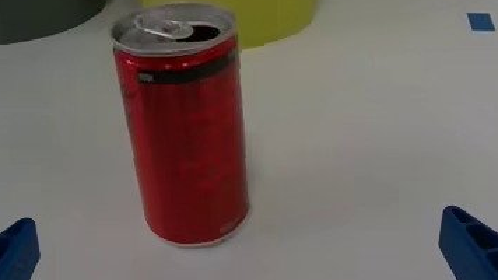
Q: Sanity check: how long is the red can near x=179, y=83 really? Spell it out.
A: Four inches
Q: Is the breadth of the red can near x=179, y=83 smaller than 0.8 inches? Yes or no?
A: No
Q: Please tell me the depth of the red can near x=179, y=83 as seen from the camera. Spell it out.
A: Eight inches
